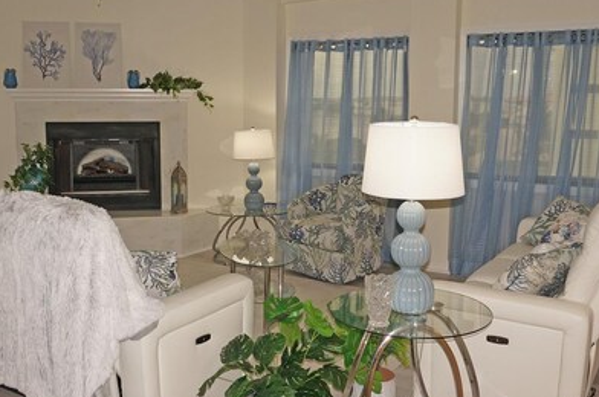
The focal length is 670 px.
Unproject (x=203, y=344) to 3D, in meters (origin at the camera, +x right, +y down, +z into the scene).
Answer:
(-0.45, 0.68, 3.15)

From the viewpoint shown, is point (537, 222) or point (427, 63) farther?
point (427, 63)

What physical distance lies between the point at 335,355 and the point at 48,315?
1.34m

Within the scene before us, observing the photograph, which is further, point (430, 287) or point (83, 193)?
point (83, 193)

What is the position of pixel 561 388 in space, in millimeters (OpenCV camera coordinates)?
(1177, 853, 3063)

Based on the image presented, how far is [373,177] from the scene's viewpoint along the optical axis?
2727mm

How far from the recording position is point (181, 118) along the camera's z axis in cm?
680

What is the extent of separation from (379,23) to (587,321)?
3.85 metres

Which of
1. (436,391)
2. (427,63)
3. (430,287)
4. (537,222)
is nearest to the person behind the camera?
(430,287)

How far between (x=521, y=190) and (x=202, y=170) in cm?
321

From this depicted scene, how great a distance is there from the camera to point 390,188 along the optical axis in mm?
2645

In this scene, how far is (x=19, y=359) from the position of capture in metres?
3.21

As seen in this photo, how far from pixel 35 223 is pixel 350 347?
4.97 ft

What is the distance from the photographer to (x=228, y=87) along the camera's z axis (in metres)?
6.93

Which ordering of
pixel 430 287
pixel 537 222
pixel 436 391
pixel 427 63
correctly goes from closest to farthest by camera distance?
1. pixel 430 287
2. pixel 436 391
3. pixel 537 222
4. pixel 427 63

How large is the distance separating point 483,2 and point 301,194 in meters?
2.37

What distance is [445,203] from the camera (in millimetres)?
5816

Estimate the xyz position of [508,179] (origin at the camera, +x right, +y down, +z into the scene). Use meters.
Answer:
(1.72, -0.16, 5.58)

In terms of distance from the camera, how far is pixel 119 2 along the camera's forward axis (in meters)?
6.65

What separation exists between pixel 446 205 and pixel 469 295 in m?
2.74

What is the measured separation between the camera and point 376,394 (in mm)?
3202

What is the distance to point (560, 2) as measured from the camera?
5.26 meters

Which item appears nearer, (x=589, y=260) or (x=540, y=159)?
(x=589, y=260)
